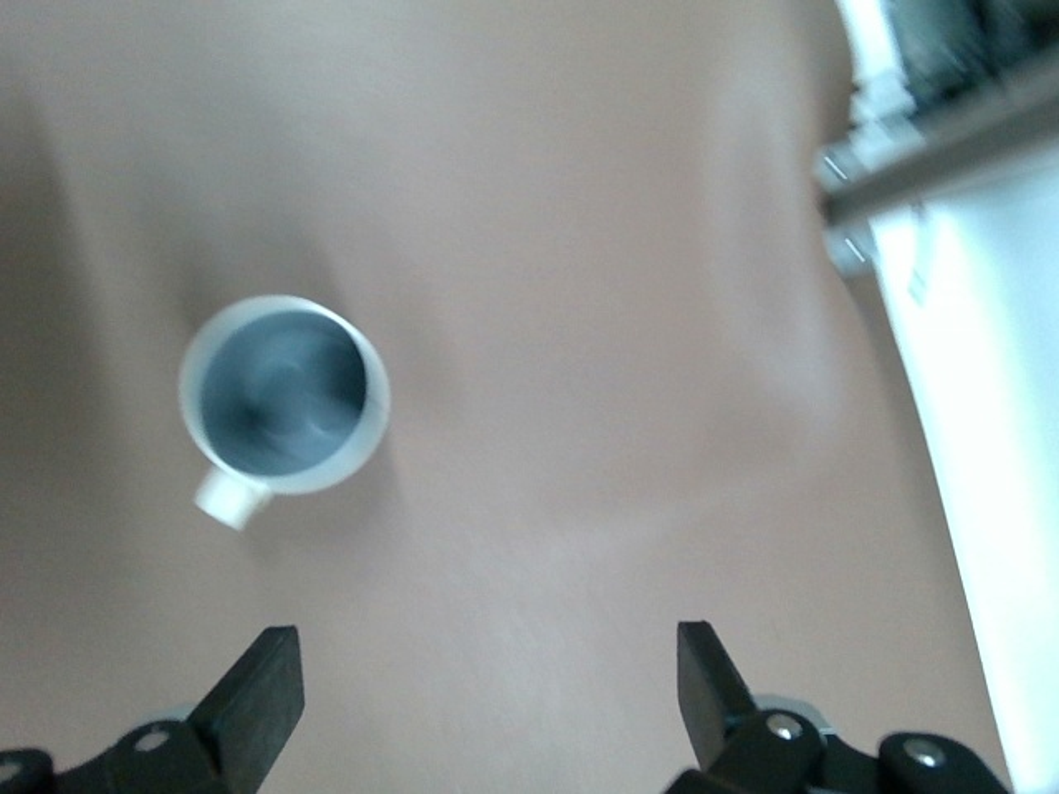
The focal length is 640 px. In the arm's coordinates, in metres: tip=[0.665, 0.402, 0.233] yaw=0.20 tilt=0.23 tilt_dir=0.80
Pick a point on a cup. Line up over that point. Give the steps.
Cup: at (285, 387)
Going straight down, the gripper lands at: (440, 505)
Error right in the picture ≈ -0.086 m
Error up in the picture ≈ 0.070 m
Picture right, in the arm's axes = (cos(yaw), sin(yaw)) = (cos(0.20), sin(0.20)) = (0.980, 0.199)
Picture up, in the arm's axes = (-sin(yaw), cos(yaw)) = (-0.199, 0.980)
Move = error right · picture right + error up · picture up = -0.086 · (0.980, 0.199) + 0.070 · (-0.199, 0.980) = (-0.098, 0.051) m
Goal = tip + move = (0.665, 0.402) + (-0.098, 0.051) = (0.567, 0.453) m
Distance to move = √((-0.098)² + 0.051²) = 0.110 m
Lined up to begin with (within 0.02 m)? 0.110 ≥ 0.02, so no
